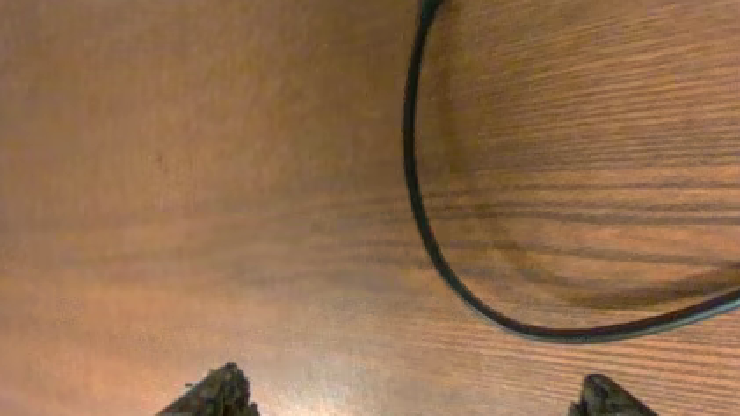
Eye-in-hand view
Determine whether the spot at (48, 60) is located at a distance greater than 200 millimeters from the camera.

Yep.

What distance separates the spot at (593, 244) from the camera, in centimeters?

Close to 17.7 centimeters.

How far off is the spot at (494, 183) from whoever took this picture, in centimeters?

I'd say 19.9 centimeters.

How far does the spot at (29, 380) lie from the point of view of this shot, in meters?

Around 0.466 meters.

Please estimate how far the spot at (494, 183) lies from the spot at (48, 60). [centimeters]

Around 37.8 centimeters, point to point.

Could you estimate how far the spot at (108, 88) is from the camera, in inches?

About 14.8 inches.

